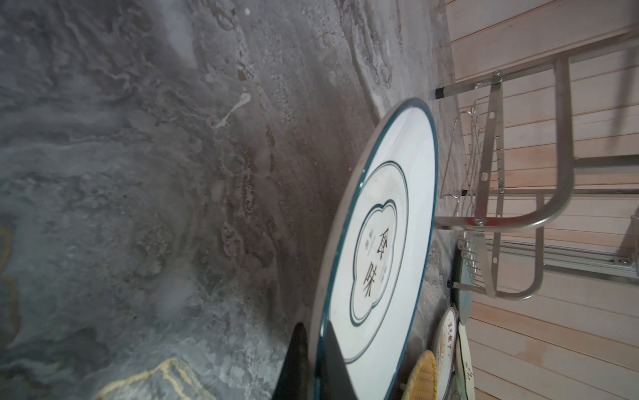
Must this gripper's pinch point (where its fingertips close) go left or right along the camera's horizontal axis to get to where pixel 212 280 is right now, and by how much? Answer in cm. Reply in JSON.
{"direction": "left", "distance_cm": 5.1}

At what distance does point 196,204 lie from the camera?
10.8cm

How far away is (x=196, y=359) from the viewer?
0.364ft

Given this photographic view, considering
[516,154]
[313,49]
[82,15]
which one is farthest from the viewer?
[516,154]

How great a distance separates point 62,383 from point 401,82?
0.345m

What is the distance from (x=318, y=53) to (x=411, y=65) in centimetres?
19.5

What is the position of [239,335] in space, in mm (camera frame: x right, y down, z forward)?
(-42, 69, 128)

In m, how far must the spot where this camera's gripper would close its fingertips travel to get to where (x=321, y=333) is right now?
0.023

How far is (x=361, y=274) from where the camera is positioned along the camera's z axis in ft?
0.497

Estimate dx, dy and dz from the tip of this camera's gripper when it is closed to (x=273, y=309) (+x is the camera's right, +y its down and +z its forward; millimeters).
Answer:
(-25, 12, 51)

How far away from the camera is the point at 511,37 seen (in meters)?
0.418

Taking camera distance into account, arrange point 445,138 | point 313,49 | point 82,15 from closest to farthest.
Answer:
point 82,15 → point 313,49 → point 445,138

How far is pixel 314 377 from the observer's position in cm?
7.1

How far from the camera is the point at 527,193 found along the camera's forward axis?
0.496 m

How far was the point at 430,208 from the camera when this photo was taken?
0.693 feet

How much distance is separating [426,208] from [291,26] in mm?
175

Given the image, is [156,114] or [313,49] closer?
[156,114]

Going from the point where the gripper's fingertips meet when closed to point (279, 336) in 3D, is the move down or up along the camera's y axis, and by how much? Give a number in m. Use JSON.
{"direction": "down", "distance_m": 0.030}

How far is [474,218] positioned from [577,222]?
27.48 inches

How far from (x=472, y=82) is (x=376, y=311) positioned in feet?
1.173

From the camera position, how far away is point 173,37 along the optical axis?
98 mm

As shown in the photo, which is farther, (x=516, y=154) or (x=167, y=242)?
(x=516, y=154)

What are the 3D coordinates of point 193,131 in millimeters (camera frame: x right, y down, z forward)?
(-56, -33, 106)

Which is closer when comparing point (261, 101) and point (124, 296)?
point (124, 296)

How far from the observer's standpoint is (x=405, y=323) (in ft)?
0.700

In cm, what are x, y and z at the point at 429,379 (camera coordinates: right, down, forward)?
(19.5, 26.8, 37.2)

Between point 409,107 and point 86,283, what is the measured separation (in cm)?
15.9
